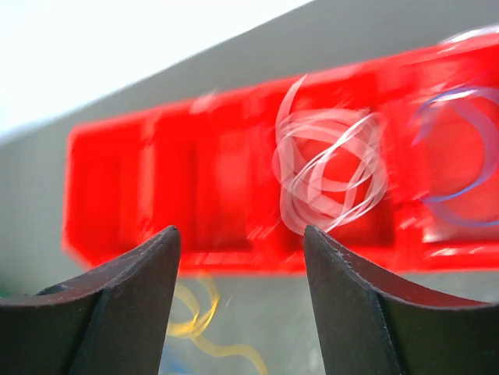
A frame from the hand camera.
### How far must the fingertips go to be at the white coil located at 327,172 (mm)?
206 mm

